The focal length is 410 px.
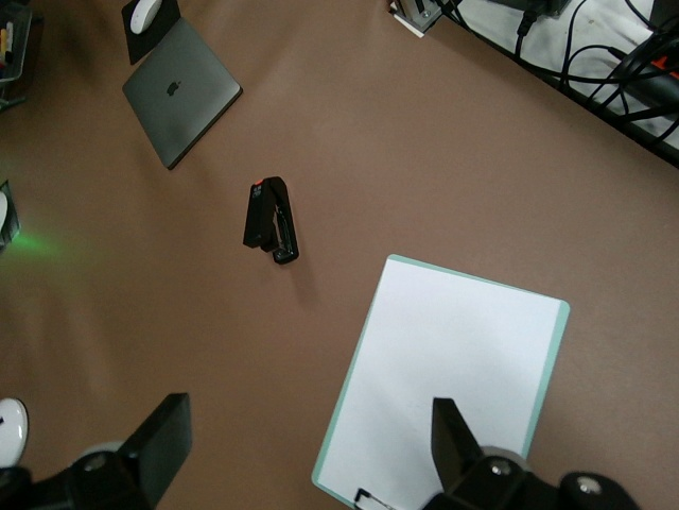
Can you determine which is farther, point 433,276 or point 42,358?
point 42,358

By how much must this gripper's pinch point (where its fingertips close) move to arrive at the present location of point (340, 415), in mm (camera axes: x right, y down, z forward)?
(8, 142, 358)

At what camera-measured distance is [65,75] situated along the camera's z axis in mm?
1078

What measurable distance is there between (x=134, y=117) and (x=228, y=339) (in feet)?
1.896

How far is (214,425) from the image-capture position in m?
0.601

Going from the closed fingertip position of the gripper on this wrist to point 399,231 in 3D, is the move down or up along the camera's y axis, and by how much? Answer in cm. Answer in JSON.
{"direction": "up", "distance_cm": 9.4}

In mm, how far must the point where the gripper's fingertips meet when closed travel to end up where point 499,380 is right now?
351

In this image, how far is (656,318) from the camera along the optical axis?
407mm

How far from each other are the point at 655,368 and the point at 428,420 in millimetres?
234

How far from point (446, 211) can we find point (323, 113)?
0.273 metres

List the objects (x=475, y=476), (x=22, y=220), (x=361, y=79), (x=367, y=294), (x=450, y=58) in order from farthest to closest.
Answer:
(x=22, y=220), (x=361, y=79), (x=450, y=58), (x=367, y=294), (x=475, y=476)

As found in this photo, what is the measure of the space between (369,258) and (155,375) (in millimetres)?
414

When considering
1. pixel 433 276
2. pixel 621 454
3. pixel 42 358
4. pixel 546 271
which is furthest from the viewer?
pixel 42 358

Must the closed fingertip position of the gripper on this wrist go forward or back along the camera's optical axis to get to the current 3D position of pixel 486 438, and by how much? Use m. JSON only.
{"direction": "forward", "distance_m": 0.280}

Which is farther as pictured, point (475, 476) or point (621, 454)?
point (621, 454)

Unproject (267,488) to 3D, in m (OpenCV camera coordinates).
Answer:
(-0.098, 0.306, 0.541)

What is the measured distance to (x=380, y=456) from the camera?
48.6 centimetres

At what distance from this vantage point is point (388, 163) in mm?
586

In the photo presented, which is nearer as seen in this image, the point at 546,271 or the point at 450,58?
the point at 546,271

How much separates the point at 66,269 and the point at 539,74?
939 millimetres

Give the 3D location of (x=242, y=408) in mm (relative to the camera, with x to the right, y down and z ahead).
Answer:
(-143, 218, 589)

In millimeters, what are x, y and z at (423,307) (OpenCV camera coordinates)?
(101, 63, 510)

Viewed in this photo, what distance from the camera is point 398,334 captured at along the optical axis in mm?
516

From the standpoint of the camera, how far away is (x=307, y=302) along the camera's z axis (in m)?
0.587

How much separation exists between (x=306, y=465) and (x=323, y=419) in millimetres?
63

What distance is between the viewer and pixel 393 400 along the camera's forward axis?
1.631 feet

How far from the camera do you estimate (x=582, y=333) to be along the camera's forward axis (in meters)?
0.431
